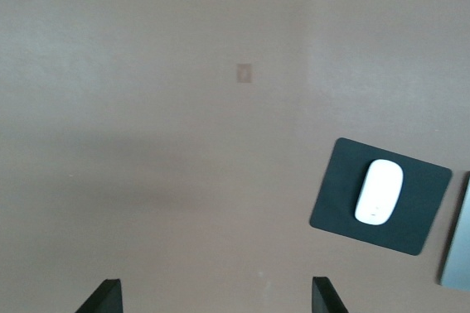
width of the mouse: 6.0 cm.
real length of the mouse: 10.9 cm.
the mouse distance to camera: 51.6 cm.
